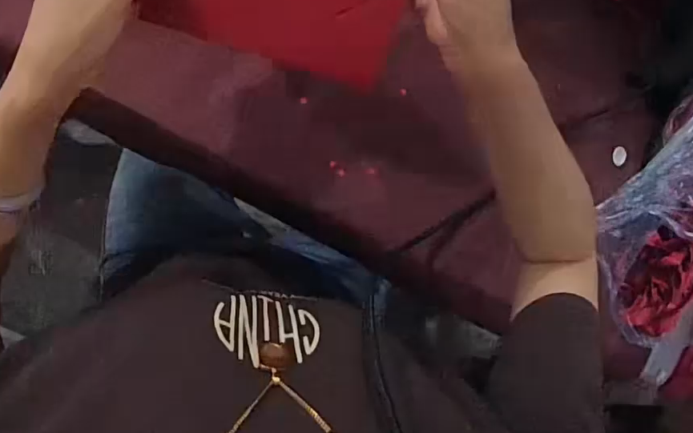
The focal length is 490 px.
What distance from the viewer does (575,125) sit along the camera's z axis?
0.48 meters

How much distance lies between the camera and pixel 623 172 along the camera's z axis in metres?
0.50

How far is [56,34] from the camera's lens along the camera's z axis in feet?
0.65

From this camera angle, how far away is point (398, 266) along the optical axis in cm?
44.4

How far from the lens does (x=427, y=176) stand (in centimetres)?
42.2

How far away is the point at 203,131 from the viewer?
0.38 meters

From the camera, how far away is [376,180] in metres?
0.41

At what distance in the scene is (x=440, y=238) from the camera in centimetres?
44.7
